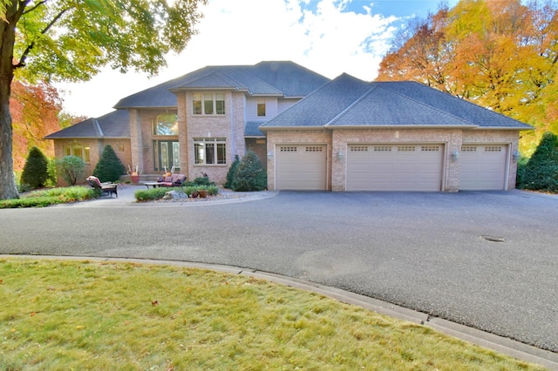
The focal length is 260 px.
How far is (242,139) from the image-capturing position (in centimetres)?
1750

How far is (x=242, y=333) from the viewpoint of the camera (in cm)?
246

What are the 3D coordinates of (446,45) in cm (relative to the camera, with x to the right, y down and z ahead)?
(1338, -1116, 2034)

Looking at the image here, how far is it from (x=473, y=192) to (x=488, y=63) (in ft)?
37.0

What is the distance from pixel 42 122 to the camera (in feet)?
67.6

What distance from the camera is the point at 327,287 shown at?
355 cm

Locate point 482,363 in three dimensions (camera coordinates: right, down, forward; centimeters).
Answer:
(170, 149, 213)

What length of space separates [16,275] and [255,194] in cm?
920

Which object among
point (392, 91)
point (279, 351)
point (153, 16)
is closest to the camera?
point (279, 351)

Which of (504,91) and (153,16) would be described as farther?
(504,91)

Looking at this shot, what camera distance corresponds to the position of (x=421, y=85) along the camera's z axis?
17.0 m

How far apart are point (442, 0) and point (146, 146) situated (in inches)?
1026

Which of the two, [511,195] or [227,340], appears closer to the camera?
[227,340]

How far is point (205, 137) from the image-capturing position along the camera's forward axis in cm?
1666

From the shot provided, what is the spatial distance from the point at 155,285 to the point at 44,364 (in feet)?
4.61

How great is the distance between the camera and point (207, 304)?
2.96 meters

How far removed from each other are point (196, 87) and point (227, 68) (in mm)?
7524

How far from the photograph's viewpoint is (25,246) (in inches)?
209

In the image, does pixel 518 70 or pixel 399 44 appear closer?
pixel 518 70

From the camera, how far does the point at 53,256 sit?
4.76 m

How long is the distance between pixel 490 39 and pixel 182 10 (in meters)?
20.0

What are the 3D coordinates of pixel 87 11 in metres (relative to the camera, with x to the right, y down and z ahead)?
(-7.14, -6.49, 9.52)

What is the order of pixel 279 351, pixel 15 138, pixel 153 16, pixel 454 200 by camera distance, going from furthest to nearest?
pixel 15 138 > pixel 454 200 > pixel 153 16 > pixel 279 351
